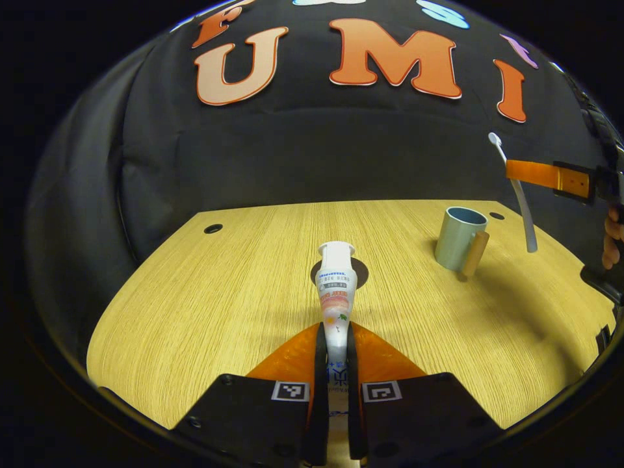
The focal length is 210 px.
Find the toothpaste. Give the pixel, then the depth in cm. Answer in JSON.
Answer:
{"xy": [336, 292], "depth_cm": 13.5}

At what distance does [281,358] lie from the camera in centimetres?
9.1

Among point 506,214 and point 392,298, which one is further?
point 506,214

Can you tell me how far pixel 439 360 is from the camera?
6.58 inches

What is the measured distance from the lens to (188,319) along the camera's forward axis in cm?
25.9

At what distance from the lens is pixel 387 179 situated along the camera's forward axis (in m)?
0.580

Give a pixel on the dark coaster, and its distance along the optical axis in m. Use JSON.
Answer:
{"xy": [362, 272], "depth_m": 0.342}

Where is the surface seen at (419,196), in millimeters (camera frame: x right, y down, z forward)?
(349, -143, 606)

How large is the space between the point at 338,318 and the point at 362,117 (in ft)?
1.814

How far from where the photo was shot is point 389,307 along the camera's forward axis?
10.37 inches

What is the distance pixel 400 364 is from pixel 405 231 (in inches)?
16.90

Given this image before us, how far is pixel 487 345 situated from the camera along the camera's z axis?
160 mm

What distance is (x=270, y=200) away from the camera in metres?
0.642

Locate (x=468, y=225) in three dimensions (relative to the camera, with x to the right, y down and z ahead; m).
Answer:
(0.248, -0.018, 0.265)

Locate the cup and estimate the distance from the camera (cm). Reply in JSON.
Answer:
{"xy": [457, 238], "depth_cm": 29.1}

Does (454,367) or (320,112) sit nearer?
(454,367)

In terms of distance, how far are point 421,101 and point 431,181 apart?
0.299 metres

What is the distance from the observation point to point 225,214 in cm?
62.5

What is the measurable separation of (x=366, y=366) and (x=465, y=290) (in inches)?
11.57

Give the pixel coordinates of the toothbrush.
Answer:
(524, 206)
